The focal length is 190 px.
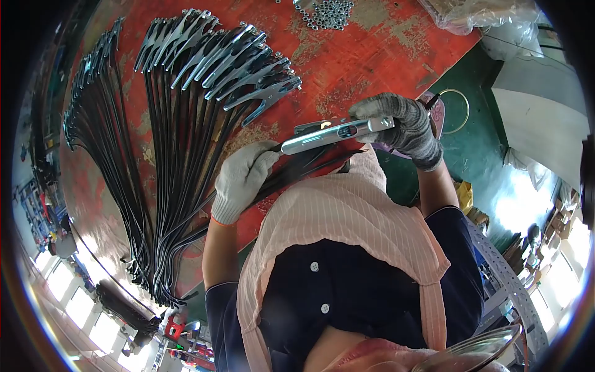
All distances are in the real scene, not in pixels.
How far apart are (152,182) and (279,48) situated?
0.46 metres

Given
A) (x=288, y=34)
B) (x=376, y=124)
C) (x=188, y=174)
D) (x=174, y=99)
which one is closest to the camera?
(x=376, y=124)

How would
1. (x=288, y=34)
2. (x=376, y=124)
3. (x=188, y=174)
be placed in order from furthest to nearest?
(x=188, y=174)
(x=288, y=34)
(x=376, y=124)

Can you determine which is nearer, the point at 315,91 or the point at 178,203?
the point at 315,91

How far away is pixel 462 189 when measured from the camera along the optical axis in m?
1.03

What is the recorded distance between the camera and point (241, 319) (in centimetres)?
16.6

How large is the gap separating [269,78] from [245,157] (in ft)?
0.47

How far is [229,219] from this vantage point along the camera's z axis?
10.81 inches

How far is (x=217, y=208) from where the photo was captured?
0.885ft

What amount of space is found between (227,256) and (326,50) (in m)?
0.41

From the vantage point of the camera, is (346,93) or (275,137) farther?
(275,137)

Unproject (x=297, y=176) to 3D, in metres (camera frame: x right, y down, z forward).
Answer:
(-0.019, -0.015, 0.387)

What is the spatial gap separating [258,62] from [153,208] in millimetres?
499

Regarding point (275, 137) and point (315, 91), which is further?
point (275, 137)

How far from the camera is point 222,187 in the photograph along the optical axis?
10.18 inches

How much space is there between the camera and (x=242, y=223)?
1.427 feet

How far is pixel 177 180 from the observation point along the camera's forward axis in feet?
1.27

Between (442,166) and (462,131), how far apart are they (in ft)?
4.34

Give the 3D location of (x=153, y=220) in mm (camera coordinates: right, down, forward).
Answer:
(-484, 115, 451)

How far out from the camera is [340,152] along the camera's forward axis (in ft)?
1.19

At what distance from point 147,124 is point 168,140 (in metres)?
0.10

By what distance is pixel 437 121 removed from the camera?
0.61 m

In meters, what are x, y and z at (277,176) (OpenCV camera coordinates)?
(-0.059, -0.014, 0.386)
